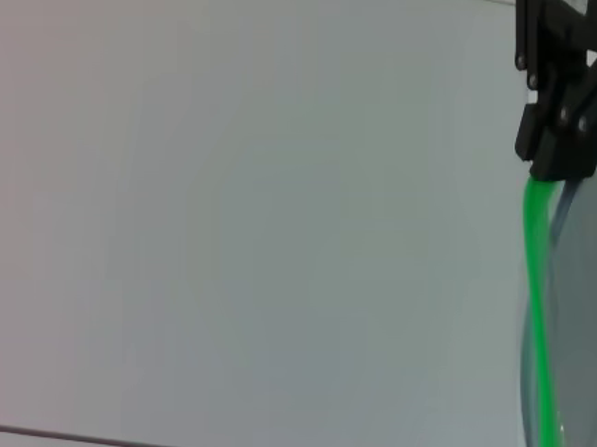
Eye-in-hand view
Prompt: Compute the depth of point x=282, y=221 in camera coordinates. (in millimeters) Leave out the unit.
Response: 488

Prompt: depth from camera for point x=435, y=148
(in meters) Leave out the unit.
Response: 0.510

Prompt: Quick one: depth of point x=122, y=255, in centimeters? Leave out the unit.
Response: 47.6

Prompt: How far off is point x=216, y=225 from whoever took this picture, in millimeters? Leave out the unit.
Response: 484

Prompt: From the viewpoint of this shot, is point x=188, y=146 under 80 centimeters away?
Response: yes

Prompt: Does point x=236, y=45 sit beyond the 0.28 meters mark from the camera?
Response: yes

